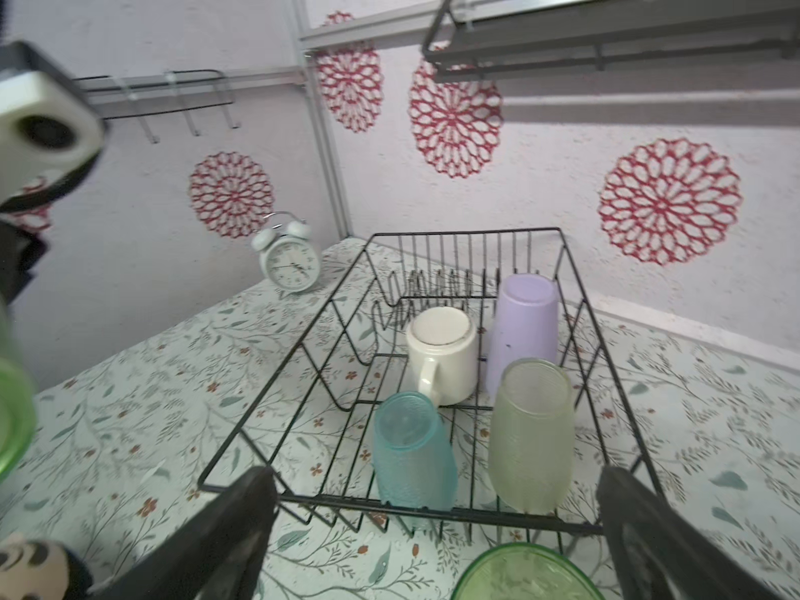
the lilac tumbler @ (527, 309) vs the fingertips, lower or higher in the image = higher
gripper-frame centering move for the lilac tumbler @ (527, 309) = right: 9.2cm, down: 7.6cm
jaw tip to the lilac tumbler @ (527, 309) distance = 25.9cm
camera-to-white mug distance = 38.1cm
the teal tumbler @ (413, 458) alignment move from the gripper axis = left: 1.7cm, down: 13.7cm
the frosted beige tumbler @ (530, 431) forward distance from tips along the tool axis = 12.4cm
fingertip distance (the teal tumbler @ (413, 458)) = 18.2cm
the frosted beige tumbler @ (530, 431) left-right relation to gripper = right
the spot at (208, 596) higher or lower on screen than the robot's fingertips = lower
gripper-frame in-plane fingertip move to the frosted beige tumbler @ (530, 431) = right: 7.3cm, down: 11.6cm
